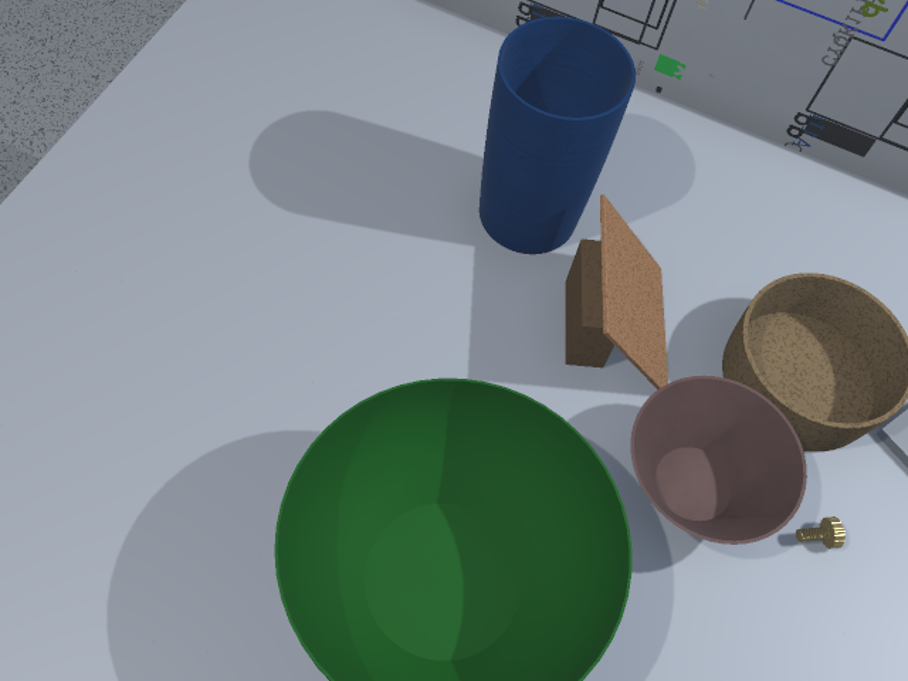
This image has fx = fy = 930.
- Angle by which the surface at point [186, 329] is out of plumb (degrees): 90 degrees
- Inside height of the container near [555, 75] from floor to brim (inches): 7.0 in
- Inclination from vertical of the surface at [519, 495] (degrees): 41 degrees
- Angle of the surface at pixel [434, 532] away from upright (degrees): 90 degrees
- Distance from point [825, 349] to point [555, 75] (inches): 13.1 in
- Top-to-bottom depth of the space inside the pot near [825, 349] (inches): 2.2 in
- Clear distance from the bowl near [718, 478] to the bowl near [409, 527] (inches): 1.6 in
